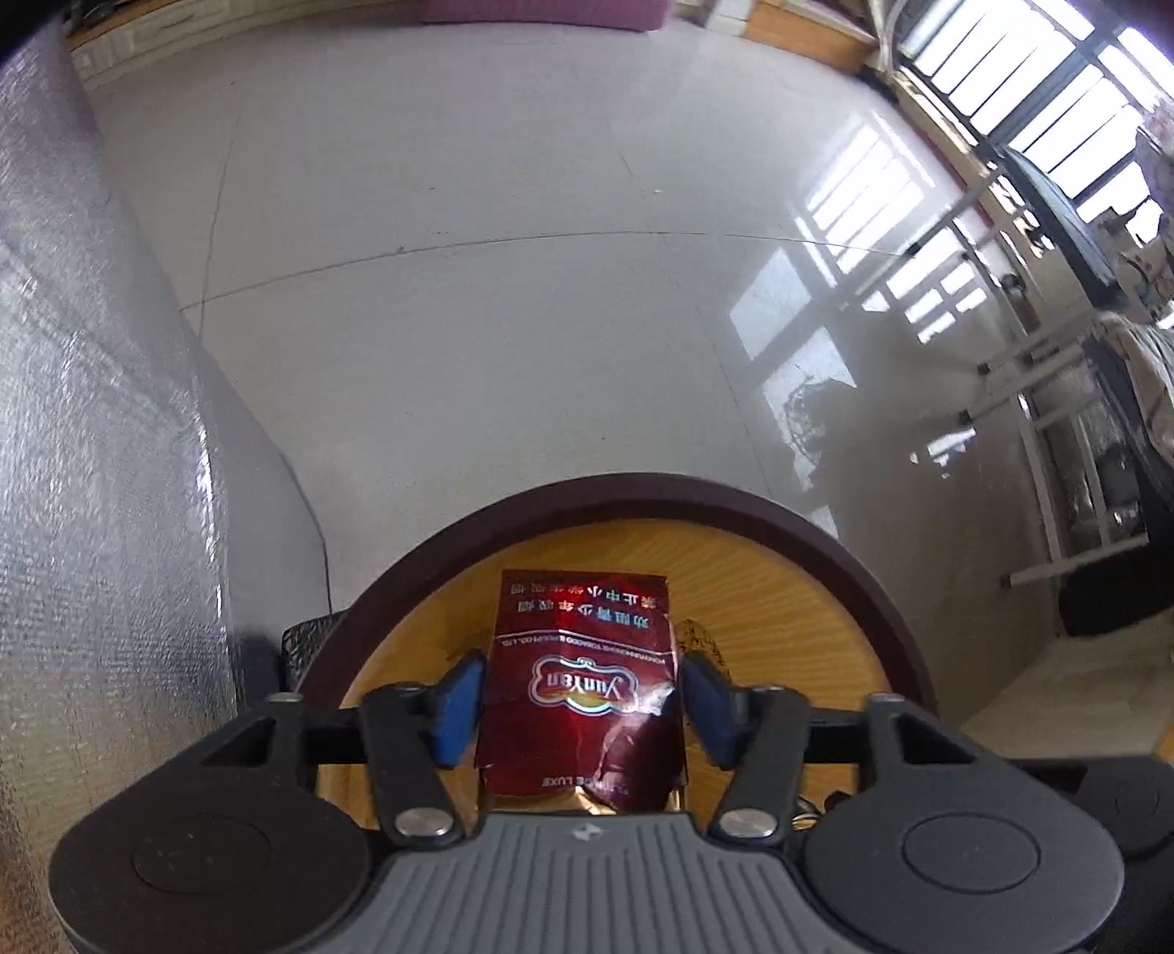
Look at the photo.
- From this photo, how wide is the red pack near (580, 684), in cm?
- Approximately 4 cm.
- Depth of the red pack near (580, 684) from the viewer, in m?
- Depth: 0.12 m.
